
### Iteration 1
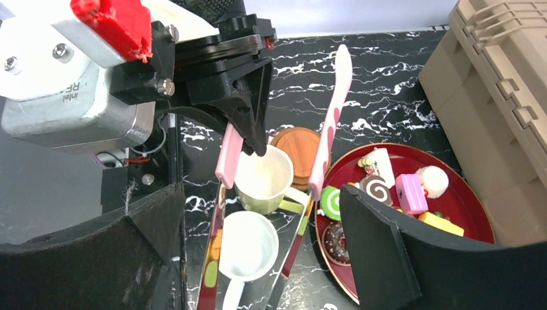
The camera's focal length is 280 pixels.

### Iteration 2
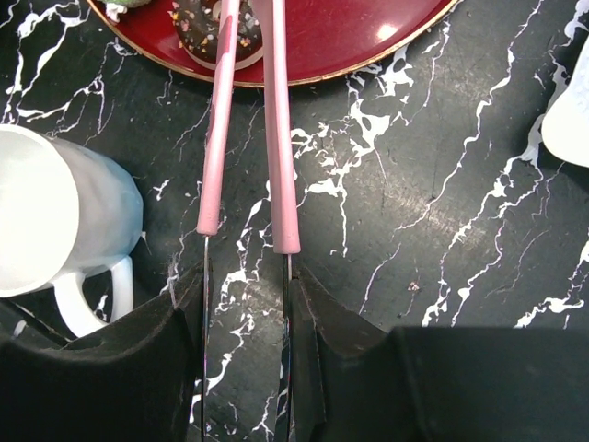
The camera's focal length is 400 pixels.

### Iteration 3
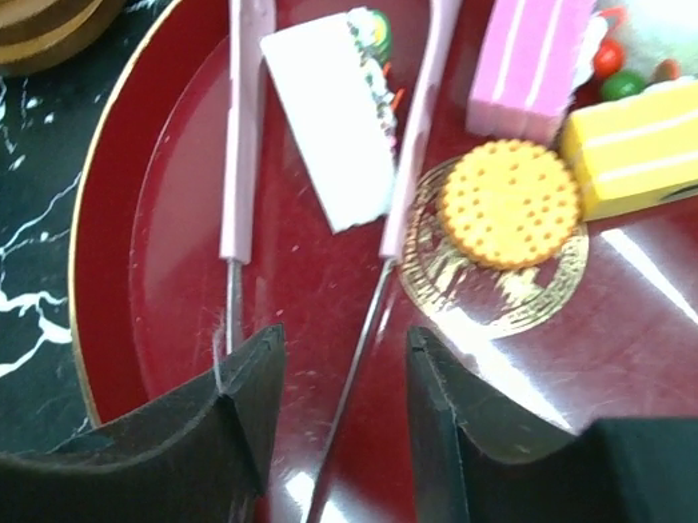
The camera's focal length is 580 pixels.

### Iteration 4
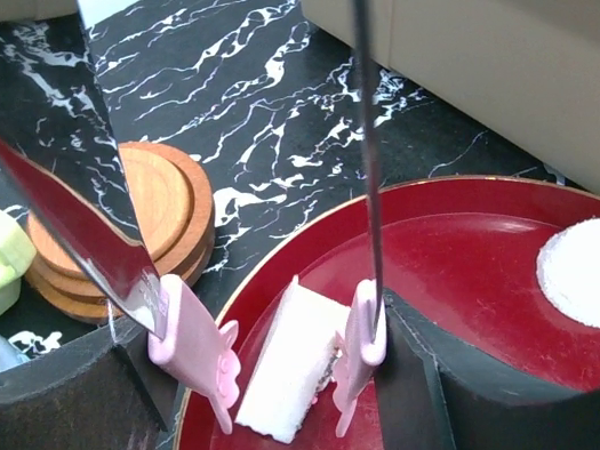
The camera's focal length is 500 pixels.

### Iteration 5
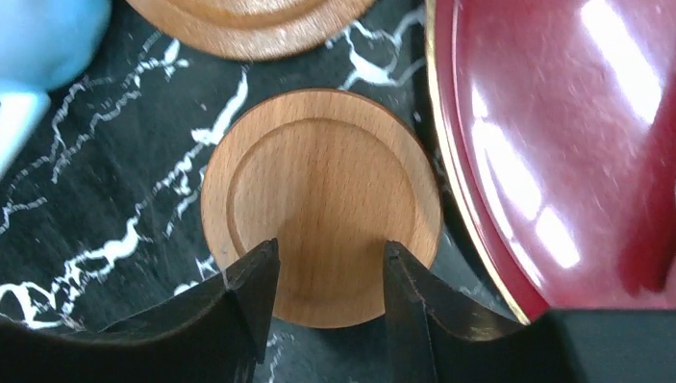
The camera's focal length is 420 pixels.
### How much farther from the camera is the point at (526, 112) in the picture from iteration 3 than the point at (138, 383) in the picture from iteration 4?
0.093 m

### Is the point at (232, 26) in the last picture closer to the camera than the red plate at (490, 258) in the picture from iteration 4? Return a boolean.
true

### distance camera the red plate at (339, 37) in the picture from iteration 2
0.264 m

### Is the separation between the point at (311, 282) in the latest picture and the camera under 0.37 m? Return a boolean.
true

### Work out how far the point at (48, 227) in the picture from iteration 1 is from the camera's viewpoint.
0.433 m

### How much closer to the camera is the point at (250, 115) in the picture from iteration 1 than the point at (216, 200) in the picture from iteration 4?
0.149 m

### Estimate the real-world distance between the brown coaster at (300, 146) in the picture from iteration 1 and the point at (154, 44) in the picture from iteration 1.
0.412 m

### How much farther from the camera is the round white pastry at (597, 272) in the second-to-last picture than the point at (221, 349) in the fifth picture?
0.173 m

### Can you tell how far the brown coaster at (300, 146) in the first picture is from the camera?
0.486 m

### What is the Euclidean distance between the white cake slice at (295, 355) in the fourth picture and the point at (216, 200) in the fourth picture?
0.139 m

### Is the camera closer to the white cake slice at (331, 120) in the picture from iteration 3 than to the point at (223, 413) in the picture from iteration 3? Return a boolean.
false

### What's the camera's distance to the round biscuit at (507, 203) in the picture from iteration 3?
0.203 m

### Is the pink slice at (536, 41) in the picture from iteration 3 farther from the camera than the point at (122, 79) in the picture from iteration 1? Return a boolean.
true

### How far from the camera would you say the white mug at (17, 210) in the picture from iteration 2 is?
0.191 m

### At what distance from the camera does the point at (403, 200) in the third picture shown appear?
0.201 m

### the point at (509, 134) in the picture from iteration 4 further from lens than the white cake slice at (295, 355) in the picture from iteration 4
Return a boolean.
true

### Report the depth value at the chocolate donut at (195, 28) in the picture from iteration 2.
0.239 m

